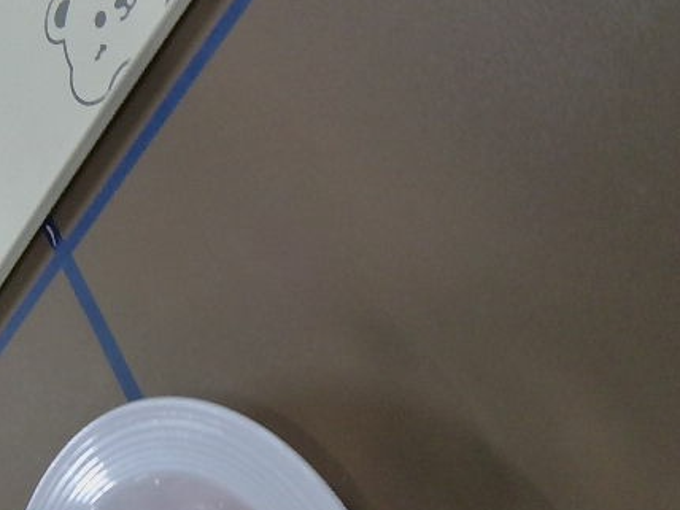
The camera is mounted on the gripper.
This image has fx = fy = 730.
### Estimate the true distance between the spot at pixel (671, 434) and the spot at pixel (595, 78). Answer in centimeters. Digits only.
11.3

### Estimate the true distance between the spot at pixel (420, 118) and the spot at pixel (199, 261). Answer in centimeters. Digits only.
12.2

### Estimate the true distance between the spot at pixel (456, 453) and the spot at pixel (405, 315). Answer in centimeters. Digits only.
5.2

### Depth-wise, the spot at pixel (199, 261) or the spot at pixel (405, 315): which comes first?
spot at pixel (405, 315)

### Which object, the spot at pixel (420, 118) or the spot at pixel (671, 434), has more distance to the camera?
spot at pixel (420, 118)

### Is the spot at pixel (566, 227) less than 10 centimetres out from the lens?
No

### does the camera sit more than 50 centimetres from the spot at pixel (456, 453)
No

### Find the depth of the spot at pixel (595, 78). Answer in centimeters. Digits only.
24.6

